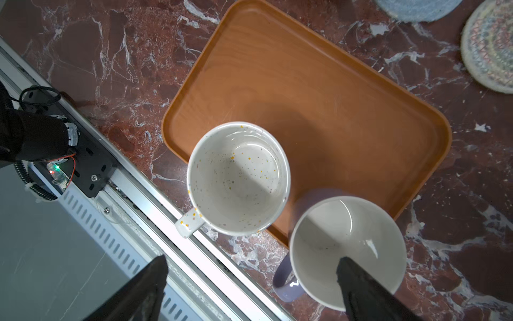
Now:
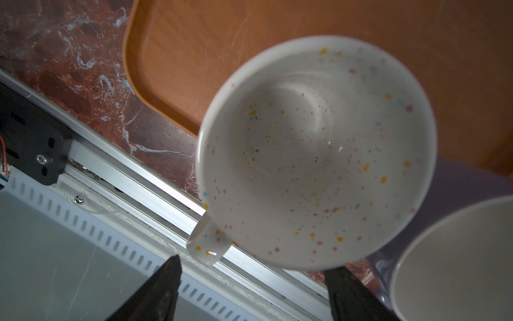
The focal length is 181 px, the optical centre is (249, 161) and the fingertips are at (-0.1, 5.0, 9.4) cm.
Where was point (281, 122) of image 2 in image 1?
[248, 164]
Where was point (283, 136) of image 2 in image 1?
[249, 174]
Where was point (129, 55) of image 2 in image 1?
[165, 121]
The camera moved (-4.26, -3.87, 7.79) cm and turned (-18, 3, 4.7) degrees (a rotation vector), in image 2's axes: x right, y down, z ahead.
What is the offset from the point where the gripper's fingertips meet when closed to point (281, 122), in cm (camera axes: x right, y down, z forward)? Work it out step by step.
Match in image 1: (248, 164)
Lens distortion: small
Corrected for the turn = (248, 164) rotated by (18, -3, -4.7) degrees = (236, 106)
Shift in x = 236 - 281 = -45 px
Pixels from centre = 236 - 249 = -13 px
Depth = (focal length · move right - pixels from centre · move ahead) / shift = (181 · (-4.26) - (-13) · 7.79) / (-45) = (-771.06 - (-101.27)) / (-45) = -669.79 / (-45) = 14.9 cm
Right of the camera ≈ 2.6 cm
Down from the camera ≈ -3.0 cm
Offset = (right, down, depth) - fingertips = (2.6, -3.0, 14.9) - (-0.1, 5.0, 9.4) = (2.7, -8.0, 5.5) cm
Between the fingers? no
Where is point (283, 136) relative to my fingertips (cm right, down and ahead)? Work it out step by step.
Match in image 1: (249, 174)
Lens distortion: small
Corrected for the turn = (249, 174) rotated by (18, -3, -4.7) degrees = (238, 117)
Shift in x = 238 - 283 = -45 px
Pixels from centre = 238 - 249 = -11 px
Depth = (focal length · move right - pixels from centre · move ahead) / shift = (181 · (-4.26) - (-11) · 7.79) / (-45) = (-771.06 - (-85.69)) / (-45) = -685.37 / (-45) = 15.2 cm
Right of the camera ≈ 2.8 cm
Down from the camera ≈ -1.9 cm
Offset = (right, down, depth) - fingertips = (2.8, -1.9, 15.2) - (-0.1, 5.0, 9.4) = (2.9, -6.9, 5.8) cm
Between the fingers? no
